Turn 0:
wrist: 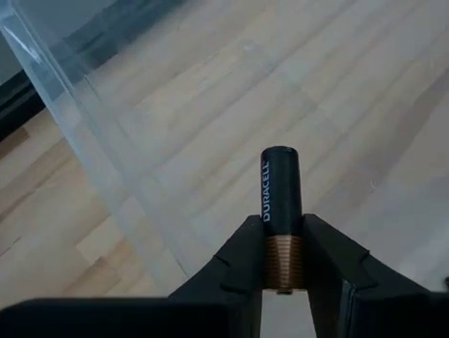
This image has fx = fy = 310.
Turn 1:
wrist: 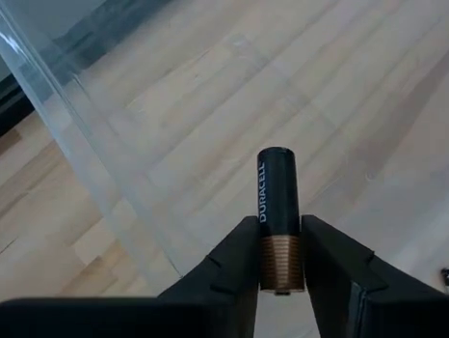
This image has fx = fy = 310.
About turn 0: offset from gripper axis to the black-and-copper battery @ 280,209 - 0.1 cm right, then 1.1 cm up
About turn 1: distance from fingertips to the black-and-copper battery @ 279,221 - 1.2 cm
